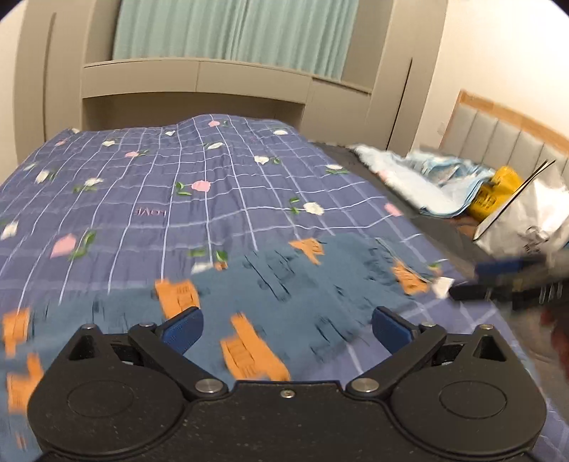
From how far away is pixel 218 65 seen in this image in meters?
1.195

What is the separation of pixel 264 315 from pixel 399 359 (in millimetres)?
221

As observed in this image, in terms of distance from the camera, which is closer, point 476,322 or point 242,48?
point 476,322

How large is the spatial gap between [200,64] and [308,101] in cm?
70.6

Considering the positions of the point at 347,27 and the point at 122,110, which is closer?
the point at 122,110

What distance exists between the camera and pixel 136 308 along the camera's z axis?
25.3cm

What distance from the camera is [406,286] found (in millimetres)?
358

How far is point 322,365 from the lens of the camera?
0.231 metres

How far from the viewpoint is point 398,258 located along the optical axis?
1.365 feet

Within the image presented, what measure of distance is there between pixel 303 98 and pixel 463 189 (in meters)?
1.116

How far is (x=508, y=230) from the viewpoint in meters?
0.548

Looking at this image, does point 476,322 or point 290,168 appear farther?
point 290,168

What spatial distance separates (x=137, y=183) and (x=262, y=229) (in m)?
0.303

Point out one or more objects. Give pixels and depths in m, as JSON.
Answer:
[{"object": "checked quilt", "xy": [160, 177], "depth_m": 0.523}]

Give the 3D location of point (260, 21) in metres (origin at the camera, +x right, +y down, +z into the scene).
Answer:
(-0.198, -1.604, 1.411)

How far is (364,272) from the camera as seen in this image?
0.369 meters

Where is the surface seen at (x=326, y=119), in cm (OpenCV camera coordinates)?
(25.5, -82.4, 161.4)

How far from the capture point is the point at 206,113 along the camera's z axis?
56.94 inches
